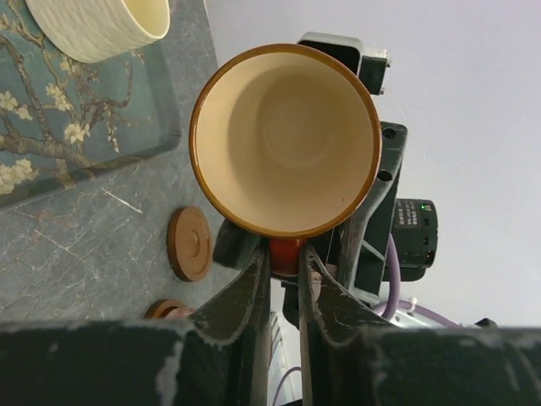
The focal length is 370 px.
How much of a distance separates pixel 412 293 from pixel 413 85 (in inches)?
16.86

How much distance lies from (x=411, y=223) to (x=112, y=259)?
30.1 centimetres

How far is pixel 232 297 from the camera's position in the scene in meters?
0.09

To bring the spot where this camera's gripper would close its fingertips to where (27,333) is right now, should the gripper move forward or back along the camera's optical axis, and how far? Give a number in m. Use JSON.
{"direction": "back", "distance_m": 0.114}

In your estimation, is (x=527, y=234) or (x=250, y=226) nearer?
(x=250, y=226)

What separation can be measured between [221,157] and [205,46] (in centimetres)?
62.0

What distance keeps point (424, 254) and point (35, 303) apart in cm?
31.4

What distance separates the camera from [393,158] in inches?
7.55

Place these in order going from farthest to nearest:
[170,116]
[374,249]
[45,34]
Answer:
[170,116] > [45,34] > [374,249]

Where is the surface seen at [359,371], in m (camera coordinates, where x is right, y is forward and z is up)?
(0.008, 0.031, -0.015)

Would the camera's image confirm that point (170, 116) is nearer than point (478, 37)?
Yes

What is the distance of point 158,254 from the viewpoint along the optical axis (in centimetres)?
47.1

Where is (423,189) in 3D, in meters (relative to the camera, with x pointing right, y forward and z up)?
(0.307, 0.715, 0.028)

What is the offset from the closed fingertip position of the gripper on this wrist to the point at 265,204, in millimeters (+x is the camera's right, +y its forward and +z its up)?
(-7, -11, 19)

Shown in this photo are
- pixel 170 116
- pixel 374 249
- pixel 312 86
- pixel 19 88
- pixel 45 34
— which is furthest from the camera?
pixel 170 116

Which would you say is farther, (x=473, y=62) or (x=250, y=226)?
(x=473, y=62)

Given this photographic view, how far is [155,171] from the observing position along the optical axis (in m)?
0.48

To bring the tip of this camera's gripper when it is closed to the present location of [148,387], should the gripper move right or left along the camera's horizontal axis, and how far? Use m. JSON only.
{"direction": "left", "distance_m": 0.016}

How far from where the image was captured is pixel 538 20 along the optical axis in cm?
59.5

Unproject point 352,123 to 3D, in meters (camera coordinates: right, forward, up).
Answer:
(0.029, 0.129, 0.028)

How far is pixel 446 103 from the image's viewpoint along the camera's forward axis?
0.67 meters

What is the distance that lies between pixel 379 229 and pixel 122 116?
1.114 ft

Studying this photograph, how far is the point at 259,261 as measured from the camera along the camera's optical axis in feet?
0.39

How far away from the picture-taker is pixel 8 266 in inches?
11.28

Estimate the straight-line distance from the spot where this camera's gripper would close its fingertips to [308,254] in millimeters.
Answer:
27

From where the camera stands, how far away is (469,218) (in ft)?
2.32

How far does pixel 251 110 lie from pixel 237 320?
0.284 ft
